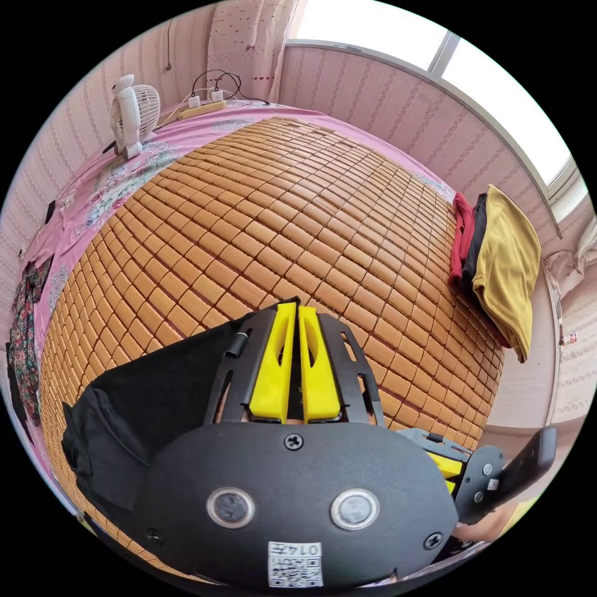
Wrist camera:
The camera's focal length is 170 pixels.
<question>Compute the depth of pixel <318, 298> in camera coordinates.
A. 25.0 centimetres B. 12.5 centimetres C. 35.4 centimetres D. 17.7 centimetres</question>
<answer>D. 17.7 centimetres</answer>
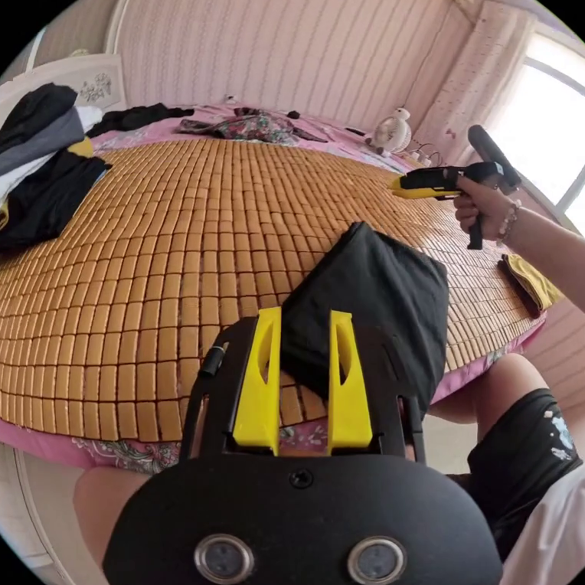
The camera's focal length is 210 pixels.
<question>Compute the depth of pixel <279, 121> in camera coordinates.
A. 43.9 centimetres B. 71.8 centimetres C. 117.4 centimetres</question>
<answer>B. 71.8 centimetres</answer>
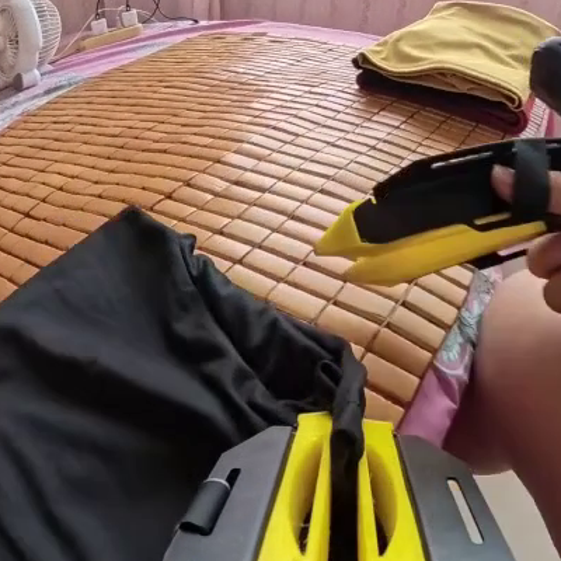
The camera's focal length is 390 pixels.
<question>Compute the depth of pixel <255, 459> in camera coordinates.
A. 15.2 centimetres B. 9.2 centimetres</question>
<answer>B. 9.2 centimetres</answer>
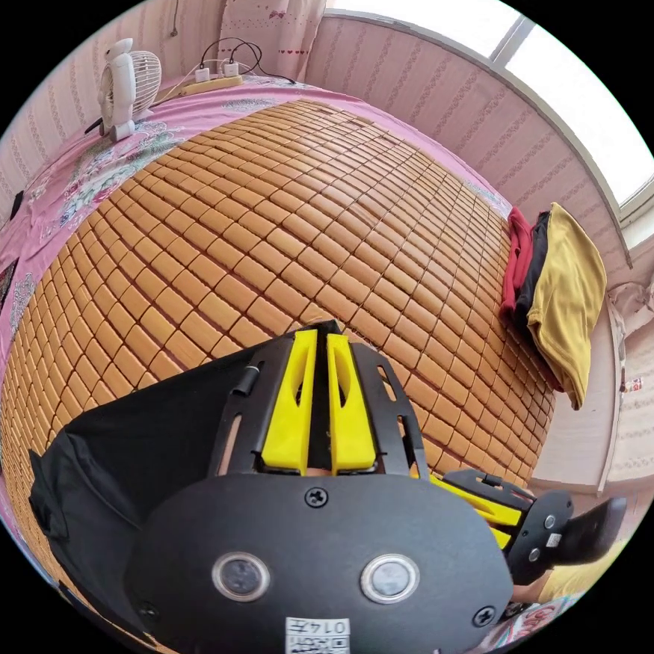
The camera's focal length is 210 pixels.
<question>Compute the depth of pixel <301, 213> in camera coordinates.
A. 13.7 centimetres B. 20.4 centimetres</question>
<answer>B. 20.4 centimetres</answer>
